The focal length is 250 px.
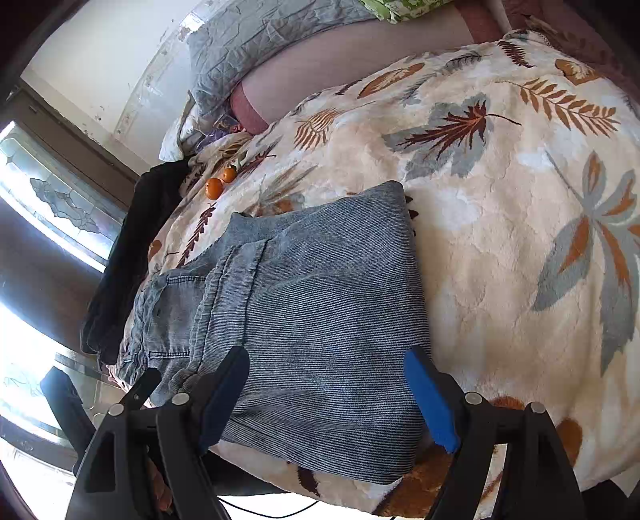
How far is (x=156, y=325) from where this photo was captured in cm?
25.5

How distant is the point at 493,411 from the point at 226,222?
0.395 meters

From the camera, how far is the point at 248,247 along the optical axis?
239mm

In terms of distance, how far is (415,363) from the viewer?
96mm

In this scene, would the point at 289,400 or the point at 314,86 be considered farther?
the point at 314,86

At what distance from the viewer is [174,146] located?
0.658m

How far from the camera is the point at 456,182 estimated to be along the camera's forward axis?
16.0 centimetres

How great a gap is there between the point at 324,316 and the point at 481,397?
0.342ft

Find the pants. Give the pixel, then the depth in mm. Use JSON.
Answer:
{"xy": [327, 299], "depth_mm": 157}

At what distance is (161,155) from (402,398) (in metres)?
1.066

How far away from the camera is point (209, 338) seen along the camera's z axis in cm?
20.3

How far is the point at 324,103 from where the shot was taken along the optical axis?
0.408 metres

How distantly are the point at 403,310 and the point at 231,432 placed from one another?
0.145 metres

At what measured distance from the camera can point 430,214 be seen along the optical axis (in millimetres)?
162

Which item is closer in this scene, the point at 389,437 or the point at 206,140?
the point at 389,437

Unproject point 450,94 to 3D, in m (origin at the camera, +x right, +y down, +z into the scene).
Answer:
(0.158, -0.235, 0.210)

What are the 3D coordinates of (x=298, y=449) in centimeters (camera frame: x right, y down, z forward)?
(-1.4, 9.3, 11.4)
